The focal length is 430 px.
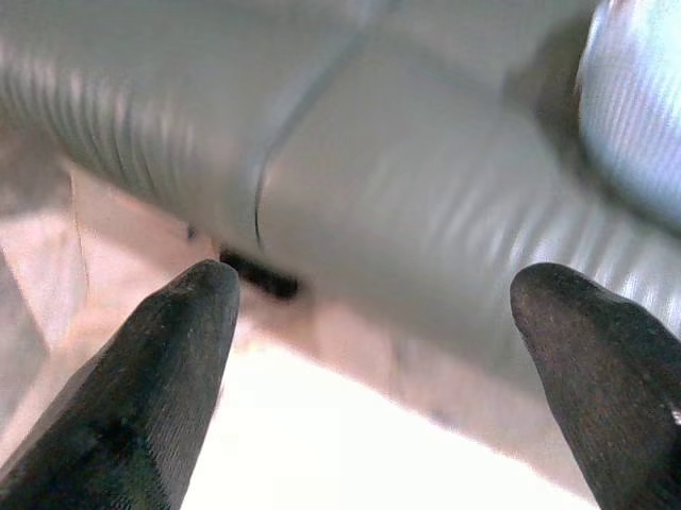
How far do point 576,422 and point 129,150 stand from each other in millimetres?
457

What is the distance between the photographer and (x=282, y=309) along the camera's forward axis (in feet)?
2.644

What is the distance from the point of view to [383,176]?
387mm

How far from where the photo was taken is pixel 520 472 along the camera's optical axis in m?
0.679

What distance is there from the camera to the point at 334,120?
1.383 ft

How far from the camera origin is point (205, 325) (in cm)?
7.6

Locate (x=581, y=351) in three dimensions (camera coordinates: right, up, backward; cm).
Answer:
(4.3, -1.9, -7.6)

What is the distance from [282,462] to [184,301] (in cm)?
69.3

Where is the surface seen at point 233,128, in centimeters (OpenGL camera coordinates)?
(-10.3, 11.4, -41.6)

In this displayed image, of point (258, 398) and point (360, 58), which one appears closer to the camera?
point (360, 58)

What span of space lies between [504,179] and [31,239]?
904 millimetres

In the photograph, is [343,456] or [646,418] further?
[343,456]

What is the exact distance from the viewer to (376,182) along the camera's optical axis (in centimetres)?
38.5

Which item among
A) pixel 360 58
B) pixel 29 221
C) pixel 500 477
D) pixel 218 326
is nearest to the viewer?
pixel 218 326

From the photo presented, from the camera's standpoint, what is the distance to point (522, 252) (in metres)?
0.340

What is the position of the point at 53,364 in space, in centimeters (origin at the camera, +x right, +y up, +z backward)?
(-49.8, -20.6, -74.8)

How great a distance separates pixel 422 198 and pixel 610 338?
0.311 m

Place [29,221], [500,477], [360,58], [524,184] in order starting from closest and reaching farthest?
[524,184]
[360,58]
[500,477]
[29,221]

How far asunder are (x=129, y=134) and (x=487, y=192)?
34.9cm

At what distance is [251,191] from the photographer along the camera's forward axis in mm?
404

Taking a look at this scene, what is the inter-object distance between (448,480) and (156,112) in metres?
0.655

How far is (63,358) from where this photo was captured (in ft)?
2.472
